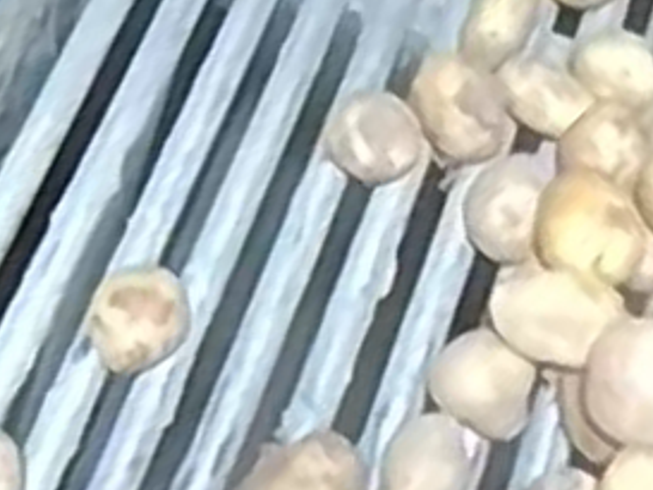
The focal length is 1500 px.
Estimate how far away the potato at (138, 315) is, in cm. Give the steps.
Opposite edges: (136, 267), (136, 375)
Actual size ≈ 4.4 cm
Size in the image = 375 − 267 = 108 px
Depth = focal length × actual size / size in the image = 1500 × 4.4 / 108 = 61.1 cm
